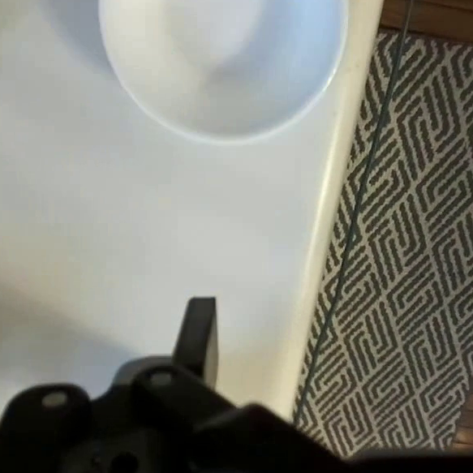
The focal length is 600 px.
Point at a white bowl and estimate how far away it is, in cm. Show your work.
Location: (224, 20)
Endpoints: (105, 45), (343, 45)
Apparent size = 343 − 105 = 238 px
True size ≈ 13.3 cm
Distance = focal length × true size / apparent size = 600 × 13.3 / 238 = 33.5 cm
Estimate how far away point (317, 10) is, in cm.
33.4
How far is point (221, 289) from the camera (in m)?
0.437
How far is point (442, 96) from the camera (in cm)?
125.3
